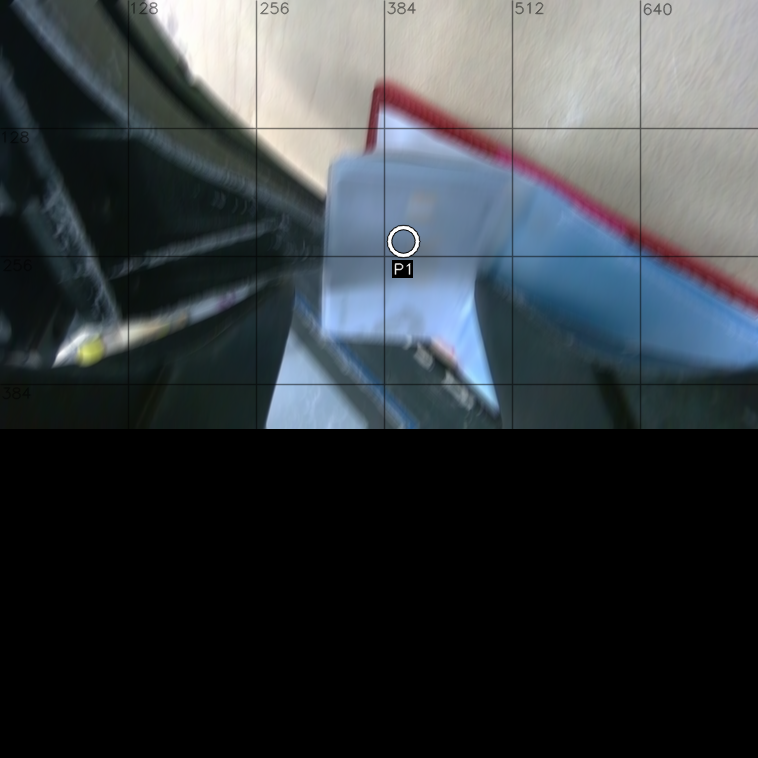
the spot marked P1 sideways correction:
8 mm to the right
